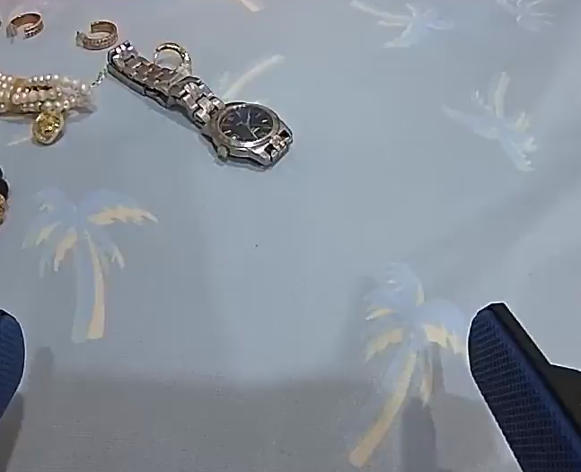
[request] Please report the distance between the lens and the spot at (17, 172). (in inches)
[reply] 7.0
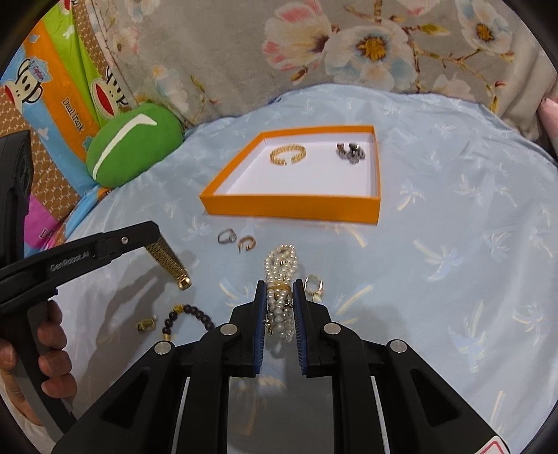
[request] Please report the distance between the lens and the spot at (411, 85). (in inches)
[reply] 14.0
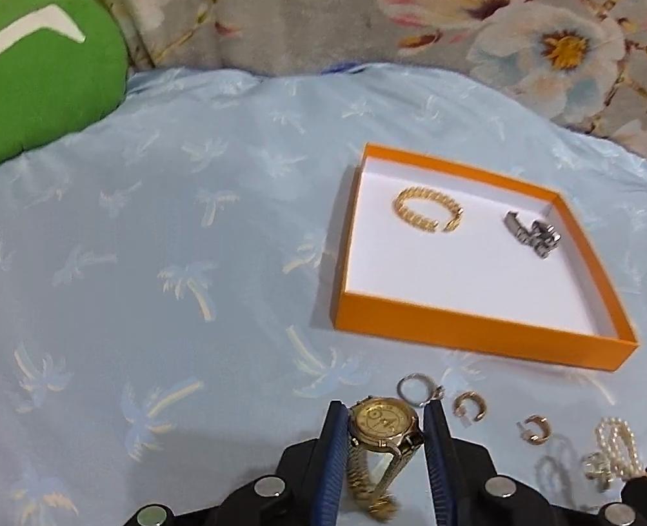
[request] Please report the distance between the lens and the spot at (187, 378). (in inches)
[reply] 7.5
